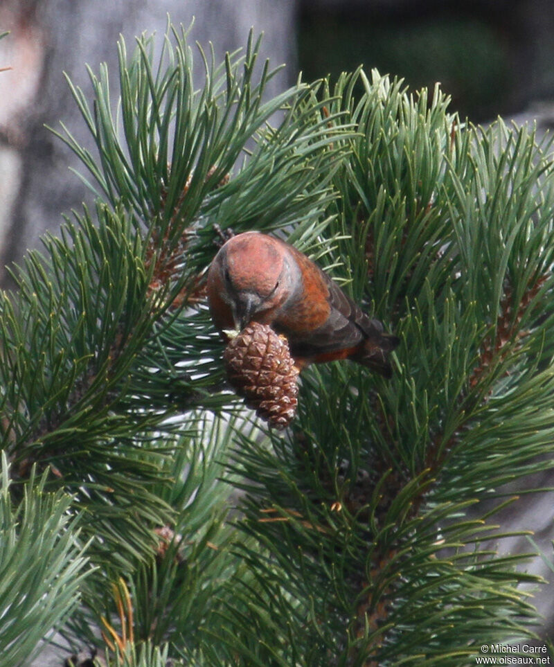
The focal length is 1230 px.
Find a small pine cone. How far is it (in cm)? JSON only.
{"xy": [263, 373], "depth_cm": 55.8}
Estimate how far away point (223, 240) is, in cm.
59.1
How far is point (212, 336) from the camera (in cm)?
61.6
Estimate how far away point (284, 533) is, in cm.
59.7
